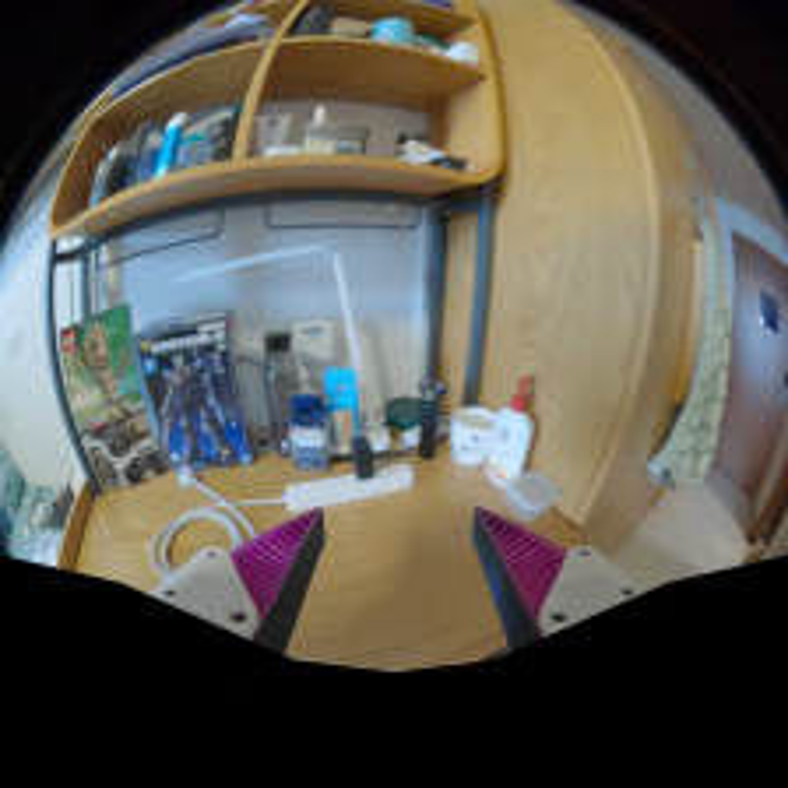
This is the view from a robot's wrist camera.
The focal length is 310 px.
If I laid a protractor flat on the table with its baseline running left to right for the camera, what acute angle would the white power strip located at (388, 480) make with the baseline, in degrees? 20
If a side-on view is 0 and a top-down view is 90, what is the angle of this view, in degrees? 25
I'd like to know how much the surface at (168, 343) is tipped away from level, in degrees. 87
